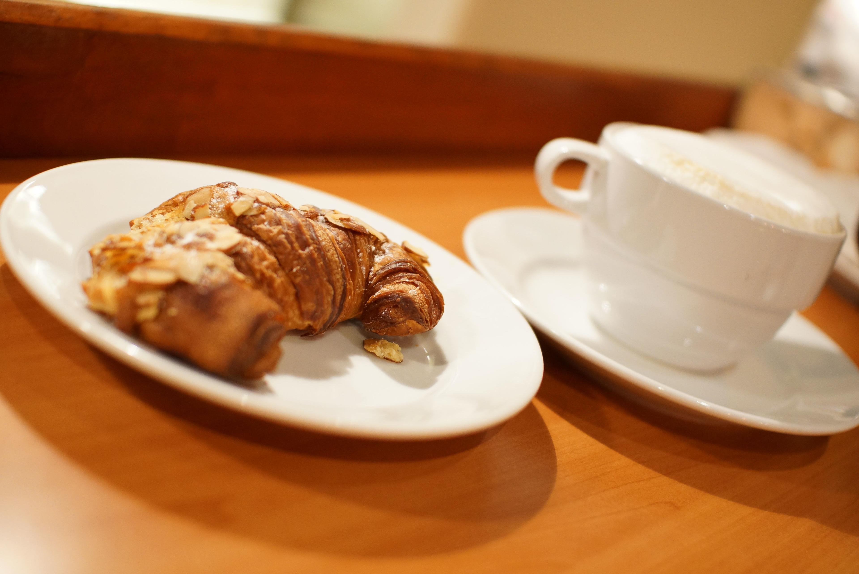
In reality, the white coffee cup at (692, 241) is 3 in wide.
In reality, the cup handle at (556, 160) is 1 in wide.
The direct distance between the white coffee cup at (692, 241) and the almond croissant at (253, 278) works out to 7 in.
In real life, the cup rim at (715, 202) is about 4 in long.
